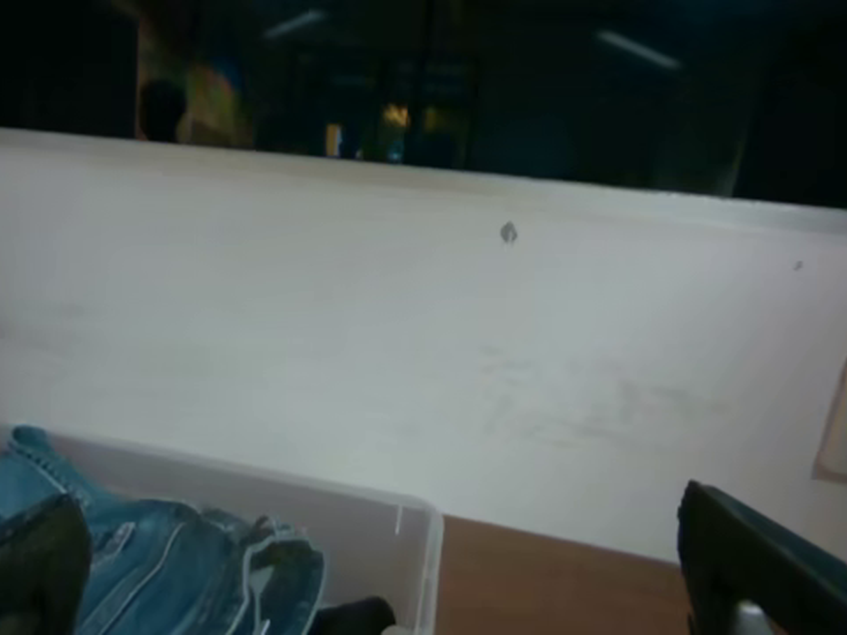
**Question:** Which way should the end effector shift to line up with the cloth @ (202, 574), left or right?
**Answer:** I'd say left.

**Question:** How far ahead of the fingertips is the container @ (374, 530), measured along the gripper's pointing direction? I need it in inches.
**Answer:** Approximately 9.9 in.

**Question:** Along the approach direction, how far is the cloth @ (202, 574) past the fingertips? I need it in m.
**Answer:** Close to 0.191 m.

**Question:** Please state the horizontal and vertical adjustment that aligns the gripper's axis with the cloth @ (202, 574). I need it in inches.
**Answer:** To line the gripper up with the cloth @ (202, 574) in its own frame, it should move 4.0 in to the left and 9.1 in down.

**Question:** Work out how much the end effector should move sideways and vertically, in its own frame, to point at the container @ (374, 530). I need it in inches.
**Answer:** Shift 0.4 in to the right and 10.0 in down.

